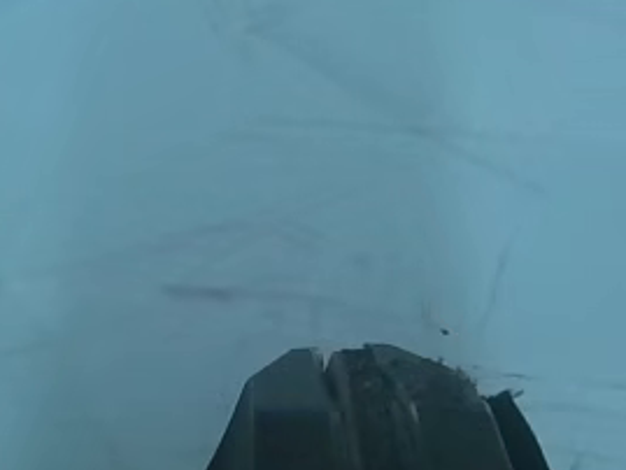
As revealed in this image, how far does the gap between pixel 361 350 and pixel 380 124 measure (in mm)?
42

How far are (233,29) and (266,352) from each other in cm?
4.8

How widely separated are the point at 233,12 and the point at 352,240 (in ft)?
0.130

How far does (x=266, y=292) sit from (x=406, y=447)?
0.041m

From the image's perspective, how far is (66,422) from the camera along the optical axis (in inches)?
3.88

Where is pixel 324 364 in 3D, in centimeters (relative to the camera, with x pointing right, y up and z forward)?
(0.1, -1.1, 8.1)

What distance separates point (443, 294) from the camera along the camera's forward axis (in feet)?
0.340

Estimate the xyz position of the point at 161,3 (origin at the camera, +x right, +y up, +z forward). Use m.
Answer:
(-0.021, 0.032, 0.131)

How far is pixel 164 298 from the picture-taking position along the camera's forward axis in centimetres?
10.7

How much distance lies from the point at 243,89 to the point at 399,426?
2.44 inches

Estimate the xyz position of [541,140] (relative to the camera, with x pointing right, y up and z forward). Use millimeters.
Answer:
(27, 11, 111)

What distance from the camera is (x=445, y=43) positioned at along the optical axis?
11.9 centimetres

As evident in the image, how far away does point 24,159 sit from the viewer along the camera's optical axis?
0.393 ft

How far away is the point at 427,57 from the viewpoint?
0.118m

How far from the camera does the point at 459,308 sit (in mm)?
103

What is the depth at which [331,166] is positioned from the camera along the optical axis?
113 millimetres

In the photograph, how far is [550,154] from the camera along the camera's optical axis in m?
0.110

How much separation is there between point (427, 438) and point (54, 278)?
0.057 m
